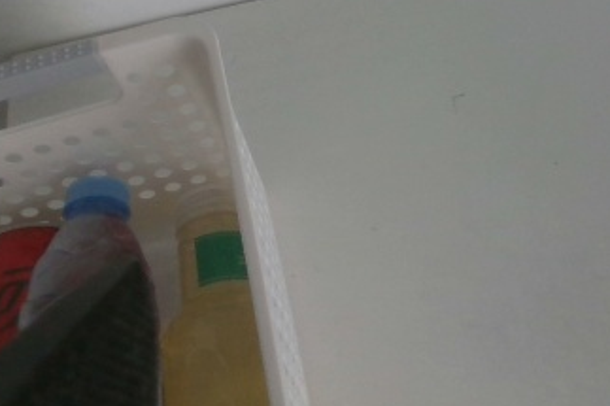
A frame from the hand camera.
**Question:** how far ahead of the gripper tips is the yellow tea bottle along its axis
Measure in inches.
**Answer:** 9.4 inches.

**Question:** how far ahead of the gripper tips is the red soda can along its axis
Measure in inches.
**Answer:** 10.4 inches.

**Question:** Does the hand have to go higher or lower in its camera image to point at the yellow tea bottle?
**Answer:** Down.

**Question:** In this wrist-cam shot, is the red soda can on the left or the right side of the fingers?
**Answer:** Left.

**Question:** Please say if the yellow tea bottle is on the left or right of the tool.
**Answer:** Left.

